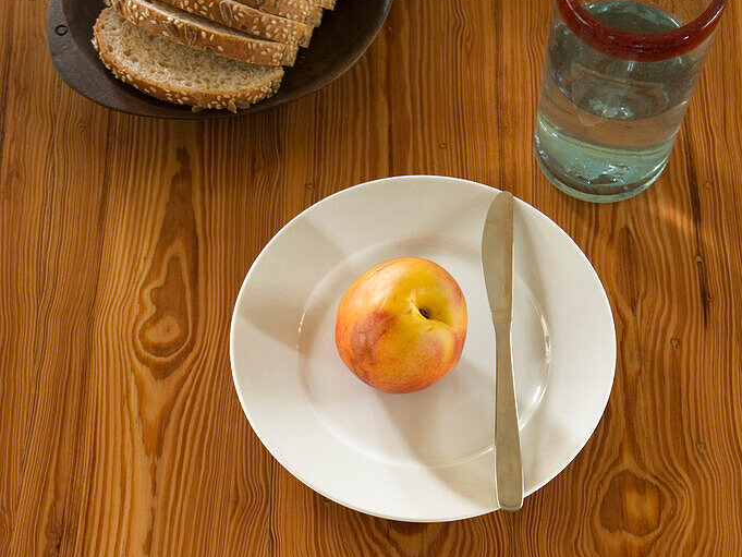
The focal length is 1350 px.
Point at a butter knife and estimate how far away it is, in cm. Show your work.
Location: (502, 349)
Edges: (497, 195), (509, 509)
Span in the image = √((509 − 497)² + (509 − 195)²) = 314 px
Physical span ≈ 16.9 cm
Depth = focal length × physical span ÷ span in the image = 1350 × 16.9 ÷ 314 = 72.7 cm
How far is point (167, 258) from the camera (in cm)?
76.6
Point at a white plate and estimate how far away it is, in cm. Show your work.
Location: (435, 419)
Edges: (230, 347), (615, 358)
Span in the image = √((615 − 230)² + (358 − 347)²) = 385 px
Physical span ≈ 20.6 cm
Depth = focal length × physical span ÷ span in the image = 1350 × 20.6 ÷ 385 = 72.2 cm
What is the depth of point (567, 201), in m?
0.78
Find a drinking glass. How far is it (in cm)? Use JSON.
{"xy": [625, 47], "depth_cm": 65.6}
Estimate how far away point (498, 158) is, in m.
0.79
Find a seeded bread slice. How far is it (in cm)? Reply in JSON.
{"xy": [213, 4], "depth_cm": 75.1}
